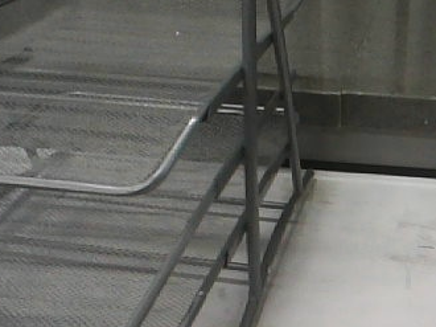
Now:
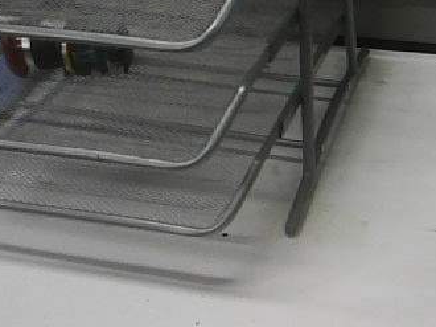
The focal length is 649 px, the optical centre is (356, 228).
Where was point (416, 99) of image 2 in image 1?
[360, 219]
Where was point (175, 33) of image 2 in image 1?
[121, 177]
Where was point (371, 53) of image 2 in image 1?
[316, 175]
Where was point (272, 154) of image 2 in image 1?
[219, 278]
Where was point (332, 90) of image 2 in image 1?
[278, 212]
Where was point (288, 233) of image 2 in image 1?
out of view
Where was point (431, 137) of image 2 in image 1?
[374, 256]
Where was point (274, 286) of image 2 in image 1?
out of view
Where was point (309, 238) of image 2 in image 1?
out of view
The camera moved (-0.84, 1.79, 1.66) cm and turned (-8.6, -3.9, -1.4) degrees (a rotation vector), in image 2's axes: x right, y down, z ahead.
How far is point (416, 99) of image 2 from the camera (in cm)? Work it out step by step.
Match in image 1: (360, 219)
Lens distortion: small
Without the rotation = (360, 219) rotated by (8.6, 3.9, 1.4) degrees = (406, 121)
Shift in y = 121 - 99 = 22 px
Pixels from centre = 121 - 228 = -107 px
Depth = (focal length * move down - pixels from centre * move ahead) / shift = (649 * 1.79 - (-107) * 1.66) / 22 = (1161.71 - (-177.62)) / 22 = 1339.33 / 22 = 60.9 cm
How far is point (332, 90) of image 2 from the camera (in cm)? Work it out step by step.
Match in image 1: (278, 212)
Lens distortion: small
Without the rotation = (278, 212) rotated by (8.6, 3.9, 1.4) degrees = (323, 112)
Shift in y = 112 - 90 = 22 px
Pixels from centre = 112 - 228 = -116 px
Depth = (focal length * move down - pixels from centre * move ahead) / shift = (649 * 1.79 - (-116) * 1.66) / 22 = (1161.71 - (-192.56)) / 22 = 1354.27 / 22 = 61.6 cm
